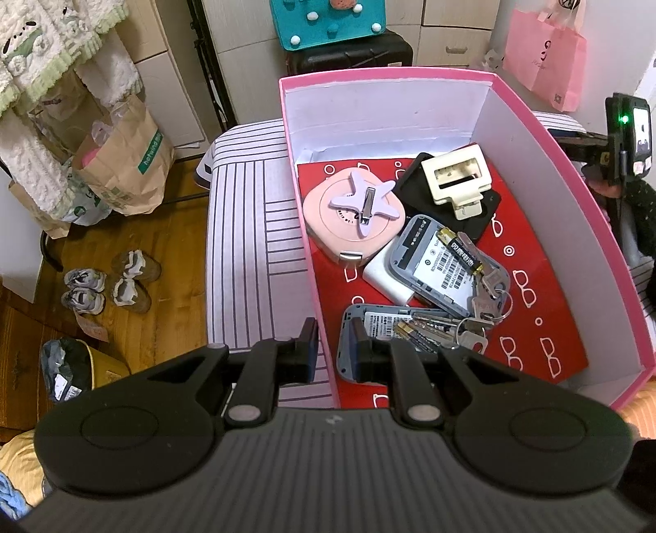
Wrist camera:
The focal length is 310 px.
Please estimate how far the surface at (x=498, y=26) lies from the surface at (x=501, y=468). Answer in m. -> Approximately 1.410 m.
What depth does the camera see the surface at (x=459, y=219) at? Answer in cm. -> Around 24.1 cm.
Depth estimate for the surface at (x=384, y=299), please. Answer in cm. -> 23.9 cm from the camera.
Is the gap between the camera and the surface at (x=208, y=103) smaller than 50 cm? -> no
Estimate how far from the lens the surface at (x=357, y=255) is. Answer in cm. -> That's 23.0 cm.
